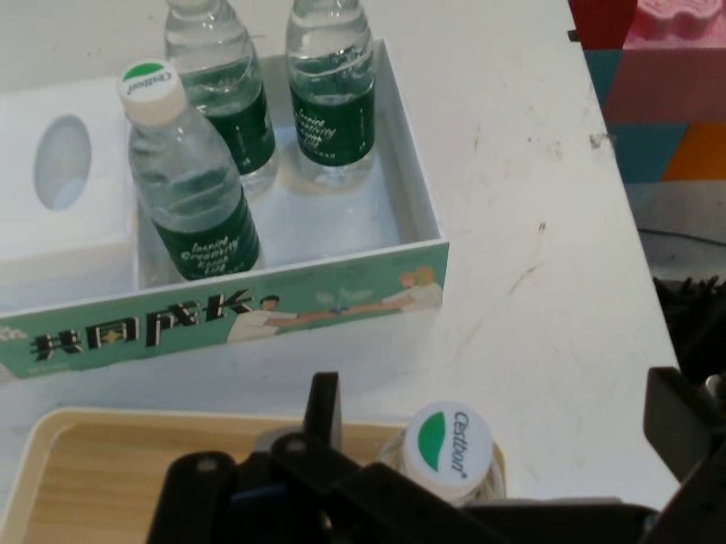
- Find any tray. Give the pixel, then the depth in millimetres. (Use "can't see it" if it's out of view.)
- (101, 475), 437mm
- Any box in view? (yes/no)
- Yes.
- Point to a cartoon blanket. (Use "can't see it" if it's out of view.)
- can't see it
